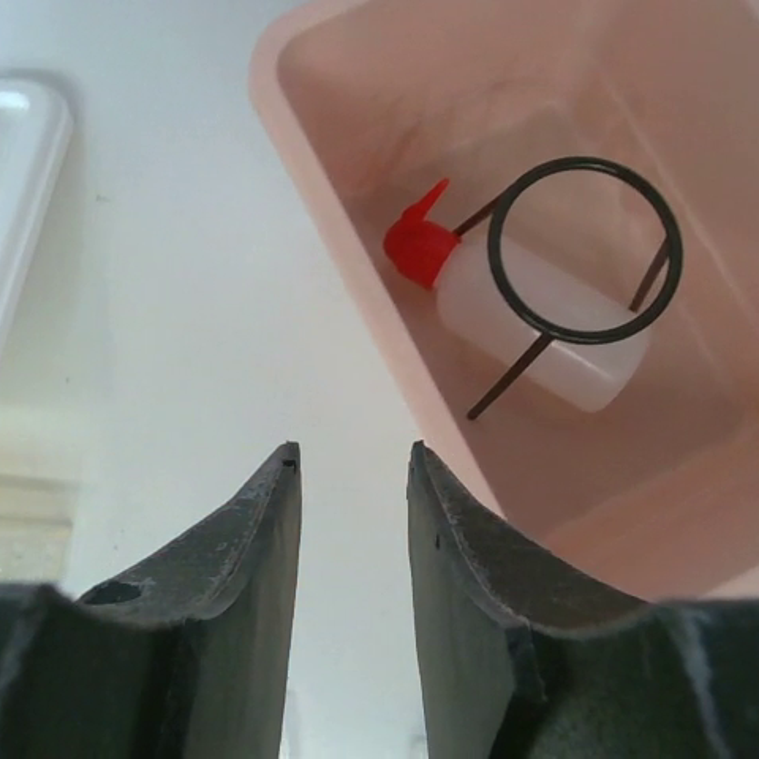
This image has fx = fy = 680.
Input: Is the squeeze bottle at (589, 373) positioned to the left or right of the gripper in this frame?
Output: right
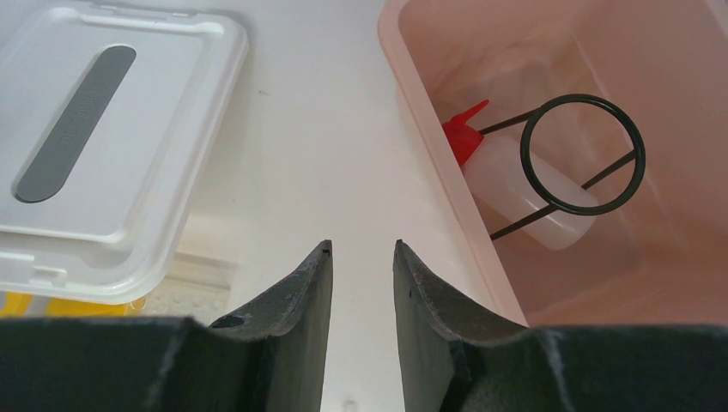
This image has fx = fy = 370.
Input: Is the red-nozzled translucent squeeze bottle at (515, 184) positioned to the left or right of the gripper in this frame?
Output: right
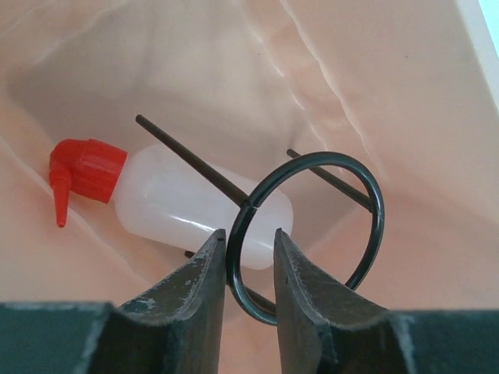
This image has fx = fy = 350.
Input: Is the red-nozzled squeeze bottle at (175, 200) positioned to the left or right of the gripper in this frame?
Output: left
